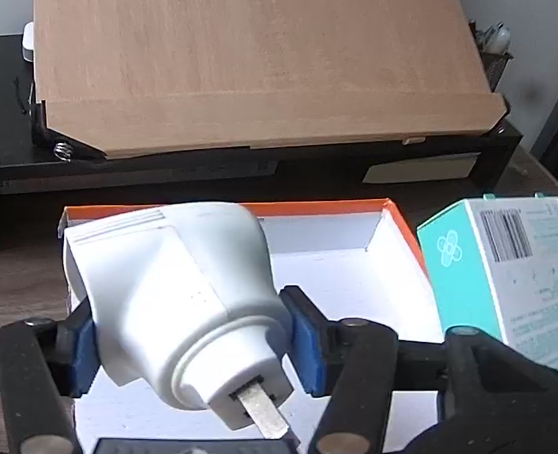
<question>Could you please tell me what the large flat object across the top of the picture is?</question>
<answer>A wooden board</answer>
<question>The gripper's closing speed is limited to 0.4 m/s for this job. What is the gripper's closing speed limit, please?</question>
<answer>0.4 m/s</answer>
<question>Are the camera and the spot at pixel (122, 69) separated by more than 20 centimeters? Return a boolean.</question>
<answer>true</answer>
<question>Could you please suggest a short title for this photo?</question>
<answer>Gripper holding a white plug</answer>
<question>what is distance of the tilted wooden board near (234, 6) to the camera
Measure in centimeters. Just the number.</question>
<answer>33.4</answer>
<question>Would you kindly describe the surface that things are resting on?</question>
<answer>Things are resting on a dark brown surface that looks like a wooden tabletop.</answer>
